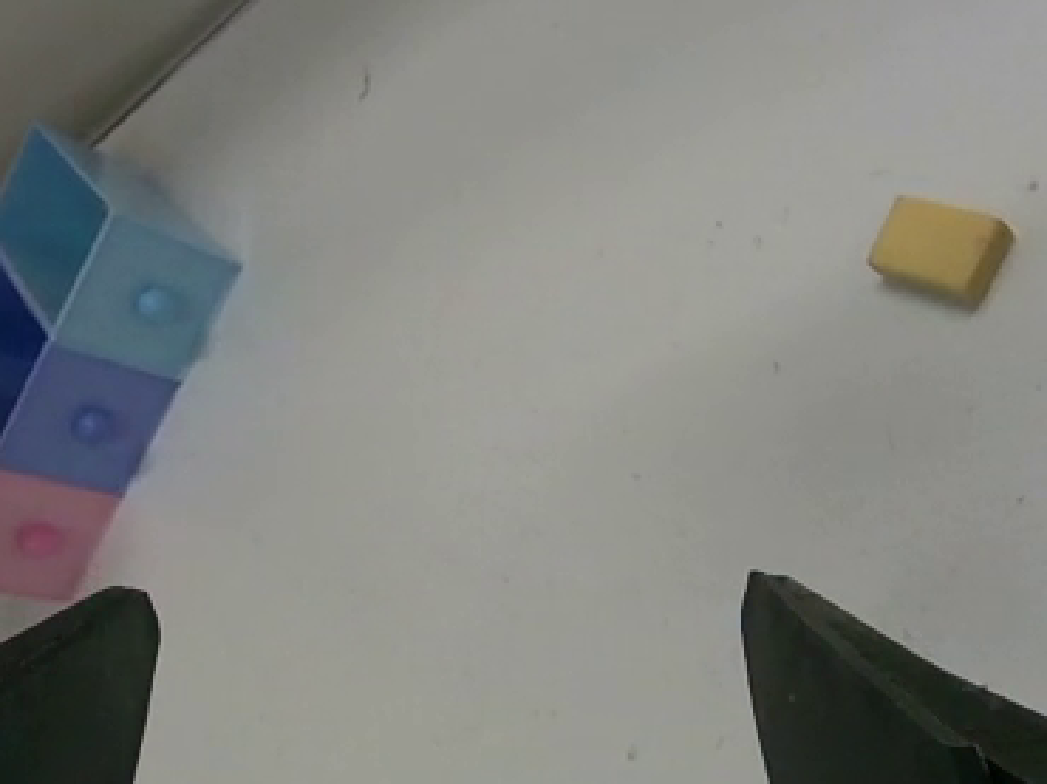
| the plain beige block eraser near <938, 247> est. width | 0.033 m |
